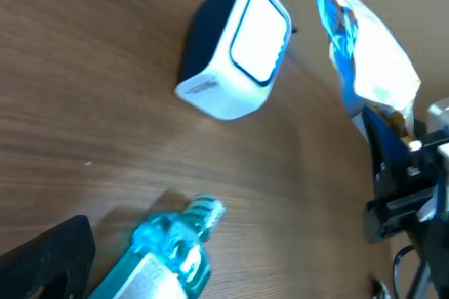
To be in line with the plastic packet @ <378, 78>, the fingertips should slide 6.5 centimetres right.
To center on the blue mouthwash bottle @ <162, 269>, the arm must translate left.
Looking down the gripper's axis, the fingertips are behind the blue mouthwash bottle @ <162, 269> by 9.5 centimetres.
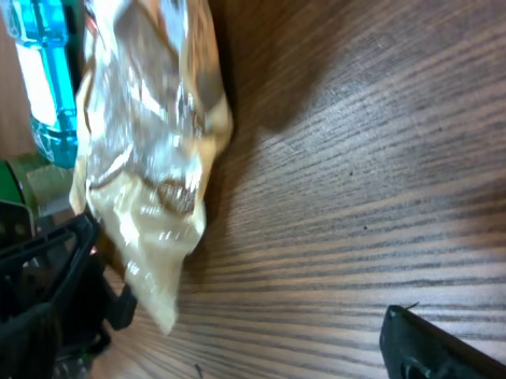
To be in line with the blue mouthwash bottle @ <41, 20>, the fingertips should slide 12.3 centimetres left.
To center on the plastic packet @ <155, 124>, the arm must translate left.
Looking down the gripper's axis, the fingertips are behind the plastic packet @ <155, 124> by 9.0 centimetres.
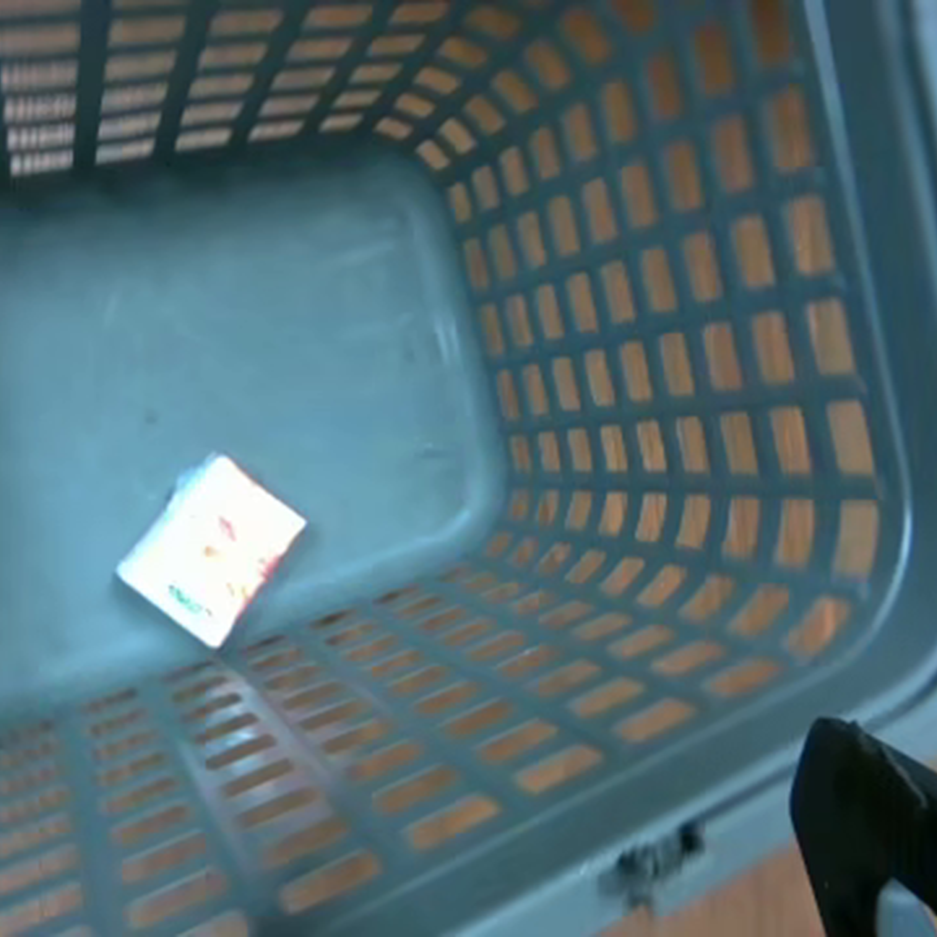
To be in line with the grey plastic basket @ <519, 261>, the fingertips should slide 7.0 centimetres right.
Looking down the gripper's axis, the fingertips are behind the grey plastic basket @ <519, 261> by 34.3 centimetres.
